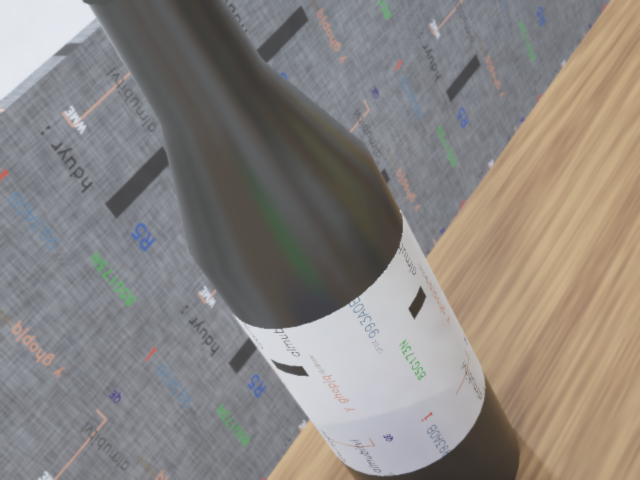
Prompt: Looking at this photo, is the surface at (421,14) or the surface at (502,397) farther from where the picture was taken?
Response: the surface at (421,14)

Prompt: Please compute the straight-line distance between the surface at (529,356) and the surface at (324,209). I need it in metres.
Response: ~0.158 m

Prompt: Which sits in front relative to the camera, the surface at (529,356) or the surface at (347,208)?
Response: the surface at (347,208)

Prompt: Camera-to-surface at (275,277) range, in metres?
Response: ~0.235 m

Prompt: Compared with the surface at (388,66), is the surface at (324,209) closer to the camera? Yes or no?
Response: yes

